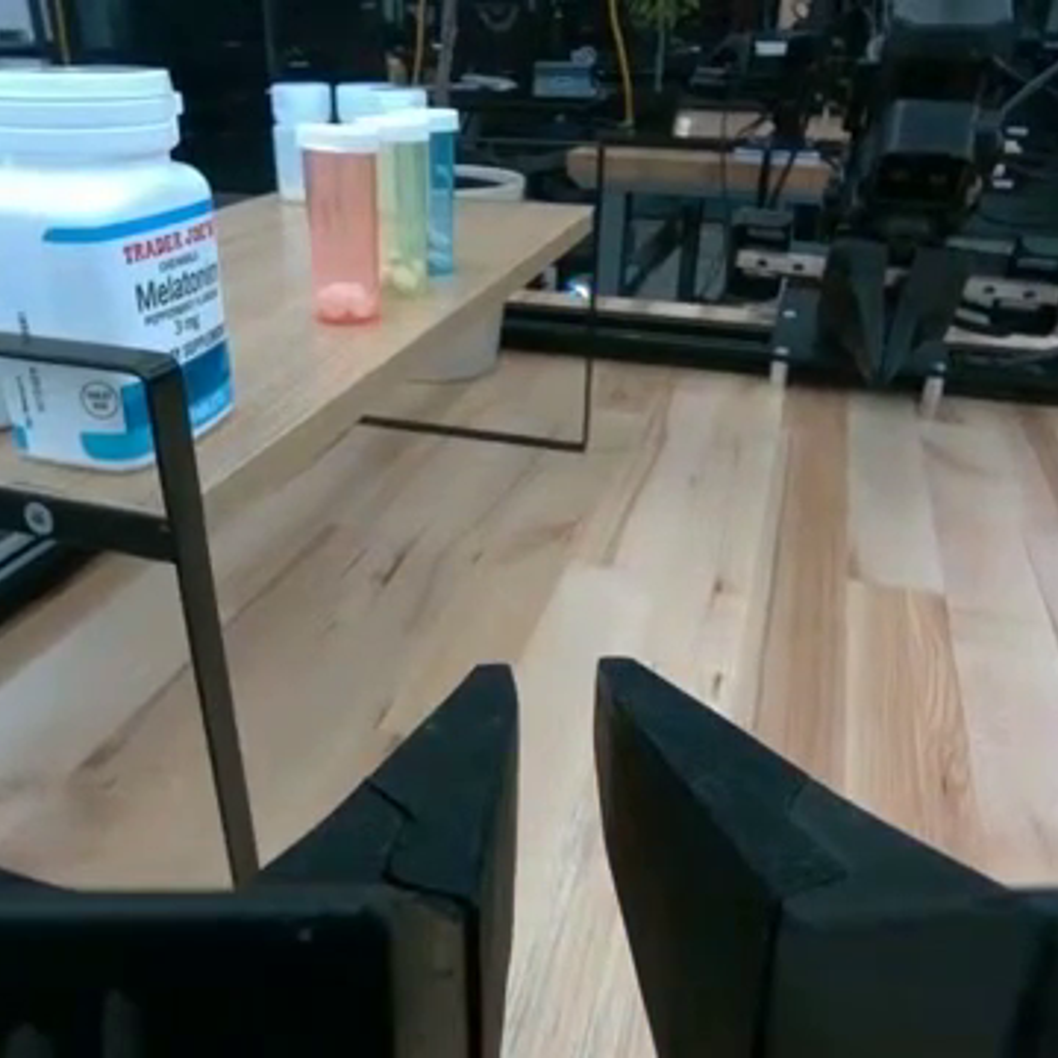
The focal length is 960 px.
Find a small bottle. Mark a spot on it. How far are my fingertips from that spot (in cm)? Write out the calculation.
Where the fingertips would meet: at (550, 705), depth ≈ 11.0 cm
Small bottle: at (339, 145), depth ≈ 30.1 cm
Forward = object depth - fingertip depth = 30.1 - 11.0 = 19.1 cm
Right of the fingertips ≈ -4.9 cm
Down from the fingertips ≈ -14.4 cm
Distance = √(forward² + right² + down²) = √(19.1² + (-4.9)² + (-14.4)²) = 24.4 cm
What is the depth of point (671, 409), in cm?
65.6
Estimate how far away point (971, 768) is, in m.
0.344
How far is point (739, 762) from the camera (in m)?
0.078
